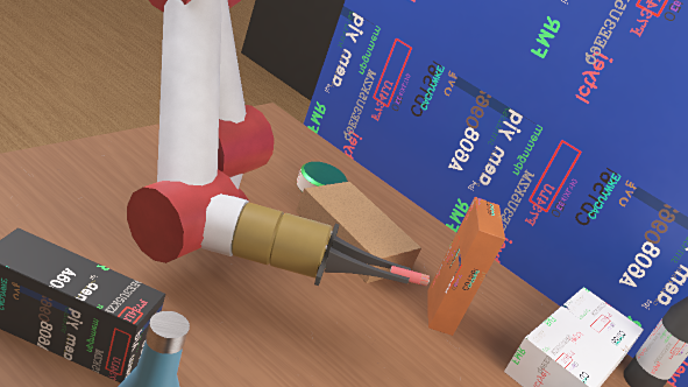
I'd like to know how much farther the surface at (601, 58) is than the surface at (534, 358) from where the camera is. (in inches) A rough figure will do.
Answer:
~10 in
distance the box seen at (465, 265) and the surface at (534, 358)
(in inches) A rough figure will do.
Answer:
~6 in
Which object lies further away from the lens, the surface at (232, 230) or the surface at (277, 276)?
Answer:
The surface at (277, 276)
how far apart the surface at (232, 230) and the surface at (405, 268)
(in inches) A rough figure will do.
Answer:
~9 in
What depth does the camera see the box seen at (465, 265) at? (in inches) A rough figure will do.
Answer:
~39 in
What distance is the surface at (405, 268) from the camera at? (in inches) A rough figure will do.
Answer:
~37 in
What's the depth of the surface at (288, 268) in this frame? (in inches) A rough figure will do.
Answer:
~36 in
